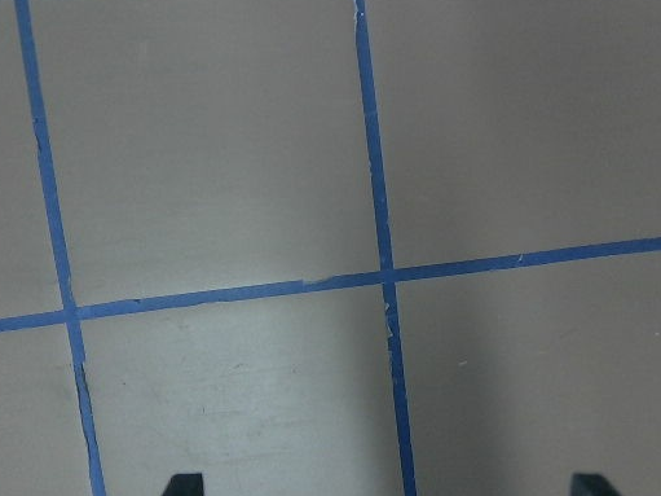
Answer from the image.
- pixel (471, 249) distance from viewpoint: 18.0 in
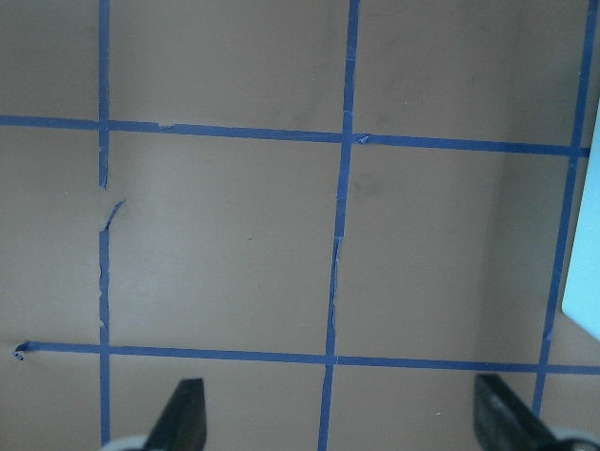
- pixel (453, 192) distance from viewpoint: 18.1 in
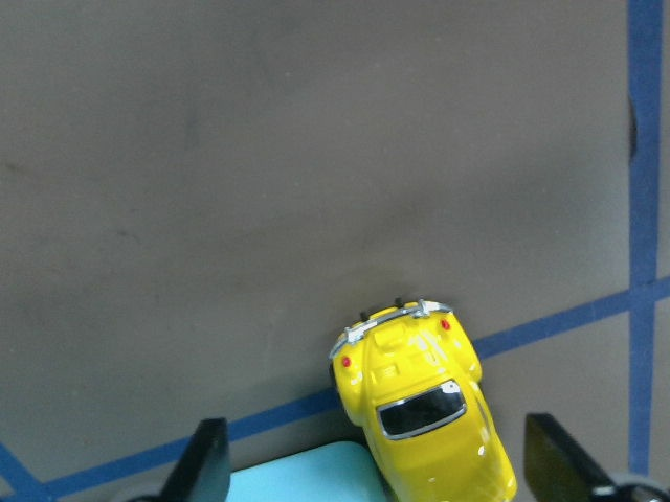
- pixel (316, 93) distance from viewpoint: 5.1 in
